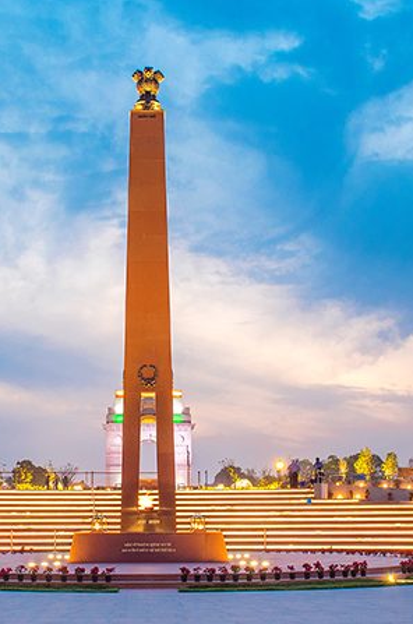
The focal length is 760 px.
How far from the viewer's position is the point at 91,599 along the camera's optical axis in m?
19.7

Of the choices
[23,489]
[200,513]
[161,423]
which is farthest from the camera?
[23,489]

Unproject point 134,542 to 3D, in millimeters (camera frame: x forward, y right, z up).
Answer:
(28334, -2730, -8801)

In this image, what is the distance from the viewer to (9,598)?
19761 mm

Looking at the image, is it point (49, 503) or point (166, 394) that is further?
point (49, 503)

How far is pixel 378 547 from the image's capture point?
115 ft

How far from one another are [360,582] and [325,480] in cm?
3066

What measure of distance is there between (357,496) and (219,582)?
2554 cm

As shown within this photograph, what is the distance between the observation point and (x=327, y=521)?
38053mm

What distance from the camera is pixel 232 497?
143ft

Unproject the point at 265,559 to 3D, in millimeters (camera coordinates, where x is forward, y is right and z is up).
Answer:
(29714, 2351, -9796)

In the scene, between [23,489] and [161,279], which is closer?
[161,279]

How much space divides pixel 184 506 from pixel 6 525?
33.1 feet

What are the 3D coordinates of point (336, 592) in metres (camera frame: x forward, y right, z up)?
(21.21, 3.67, -7.91)

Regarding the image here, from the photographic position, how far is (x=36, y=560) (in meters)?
28.3

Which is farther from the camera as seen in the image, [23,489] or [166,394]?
[23,489]

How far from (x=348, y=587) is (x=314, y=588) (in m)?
0.96

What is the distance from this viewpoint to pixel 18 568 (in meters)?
23.7

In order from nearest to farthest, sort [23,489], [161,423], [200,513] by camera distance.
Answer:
[161,423] → [200,513] → [23,489]

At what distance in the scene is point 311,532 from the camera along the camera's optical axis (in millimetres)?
36794

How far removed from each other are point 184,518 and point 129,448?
8378mm

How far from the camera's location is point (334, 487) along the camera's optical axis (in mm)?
47294

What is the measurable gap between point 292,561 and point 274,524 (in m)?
9.74
